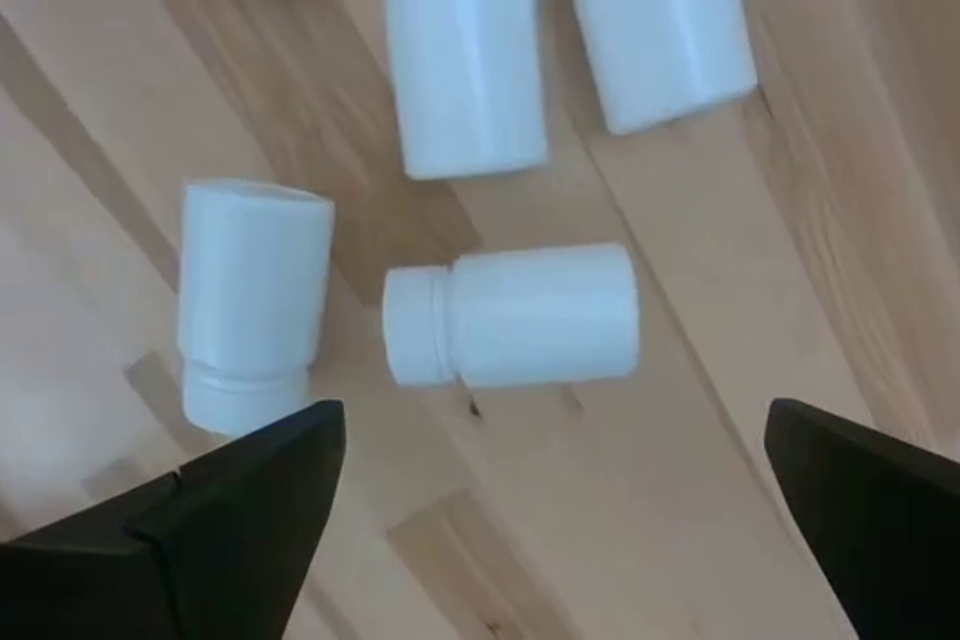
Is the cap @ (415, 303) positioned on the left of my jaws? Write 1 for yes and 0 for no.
1
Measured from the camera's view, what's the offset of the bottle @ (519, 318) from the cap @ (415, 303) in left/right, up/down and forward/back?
right: 2.9 cm; down: 0.4 cm; back: 0.2 cm
